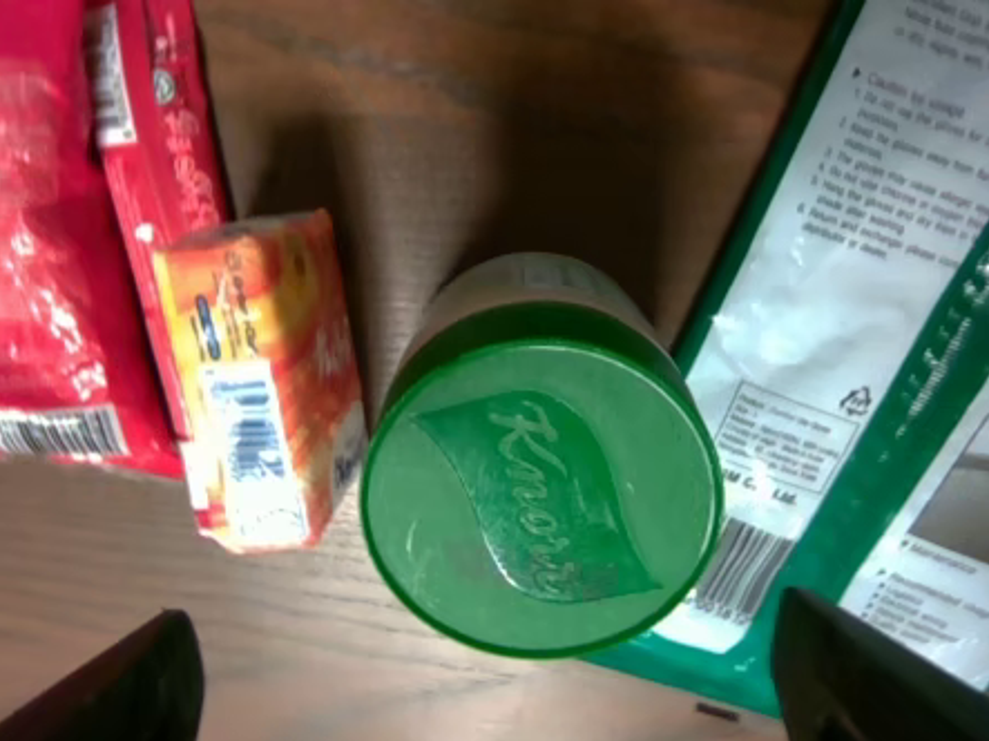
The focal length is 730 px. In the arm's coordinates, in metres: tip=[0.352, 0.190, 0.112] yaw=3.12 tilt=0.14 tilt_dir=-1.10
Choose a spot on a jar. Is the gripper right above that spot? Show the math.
Jar: at (543, 514)
Spot straight below the gripper: (477, 568)
Error right in the image ≈ 0.010 m
Error up in the image ≈ 0.010 m
Image right, in the arm's axes = (cos(yaw), sin(yaw)) = (cos(3.12), sin(3.12)) = (-1.000, 0.022)
Image up, in the arm's axes = (-sin(yaw), cos(yaw)) = (-0.022, -1.000)
Move = error right × image right + error up × image up = 0.010 × (-1.000, 0.022) + 0.010 × (-0.022, -1.000) = (-0.010, -0.010) m
Target = tip + move = (0.352, 0.190) + (-0.010, -0.010) = (0.342, 0.180) m
Distance to move = √((-0.010)² + (-0.010)²) = 0.014 m
Lined up (within 0.02 m)? 0.014 < 0.02, so yes
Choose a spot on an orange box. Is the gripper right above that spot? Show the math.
Orange box: at (271, 380)
Spot straight below the gripper: (477, 568)
Error right in the image ≈ -0.048 m
Error up in the image ≈ 0.018 m
Image right, in the arm's axes = (cos(yaw), sin(yaw)) = (cos(3.12), sin(3.12)) = (-1.000, 0.022)
Image up, in the arm's axes = (-sin(yaw), cos(yaw)) = (-0.022, -1.000)
Move = error right × image right + error up × image up = -0.048 × (-1.000, 0.022) + 0.018 × (-0.022, -1.000) = (0.048, -0.019) m
Target = tip + move = (0.352, 0.190) + (0.048, -0.019) = (0.400, 0.171) m
Distance to move = √(0.048² + (-0.019)²) = 0.052 m
Lined up (within 0.02 m)? 0.052 ≥ 0.02, so no
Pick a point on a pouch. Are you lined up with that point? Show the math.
Pouch: at (923, 380)
Spot straight below the gripper: (477, 568)
Error right in the image ≈ 0.111 m
Error up in the image ≈ 0.010 m
Image right, in the arm's axes = (cos(yaw), sin(yaw)) = (cos(3.12), sin(3.12)) = (-1.000, 0.022)
Image up, in the arm's axes = (-sin(yaw), cos(yaw)) = (-0.022, -1.000)
Move = error right × image right + error up × image up = 0.111 × (-1.000, 0.022) + 0.010 × (-0.022, -1.000) = (-0.111, -0.008) m
Target = tip + move = (0.352, 0.190) + (-0.111, -0.008) = (0.241, 0.182) m
Distance to move = √((-0.111)² + (-0.008)²) = 0.111 m
Lined up (within 0.02 m)? 0.111 ≥ 0.02, so no
